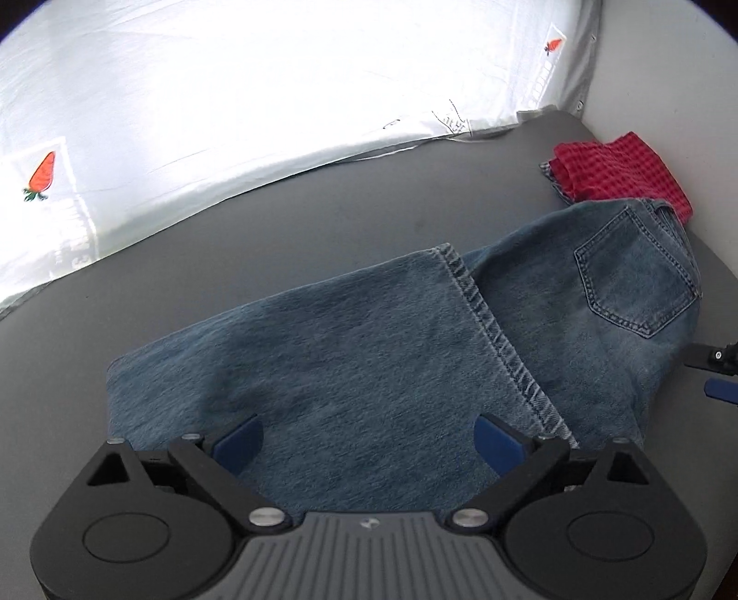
How far is the surface at 307,410 from where the picture was taken (cm)? Spell it out. twenty-one centimetres
Depth of the surface at 202,486 from the viewer (cm)? Spell it out. seven centimetres
depth check: the surface at 396,141 vs the surface at 334,73, which is farther the surface at 396,141
is the surface at 435,546 further away than 3 centimetres from cam yes
